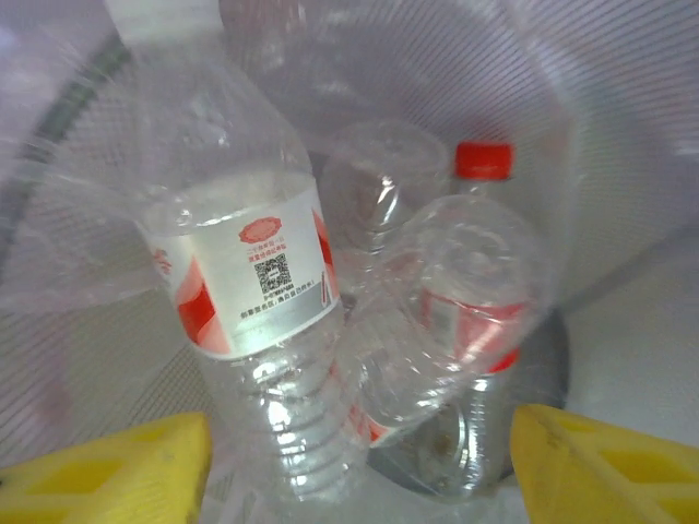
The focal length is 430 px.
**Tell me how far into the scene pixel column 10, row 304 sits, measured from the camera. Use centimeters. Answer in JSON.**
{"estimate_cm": 12.9}

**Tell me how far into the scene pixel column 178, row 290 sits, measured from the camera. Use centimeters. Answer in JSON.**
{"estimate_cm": 14.3}

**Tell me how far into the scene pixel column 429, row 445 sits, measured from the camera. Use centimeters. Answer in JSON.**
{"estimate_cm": 32.1}

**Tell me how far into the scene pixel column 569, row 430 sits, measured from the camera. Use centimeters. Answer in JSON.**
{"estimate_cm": 7.6}

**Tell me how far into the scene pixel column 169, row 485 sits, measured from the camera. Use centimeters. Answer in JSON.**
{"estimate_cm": 7.5}

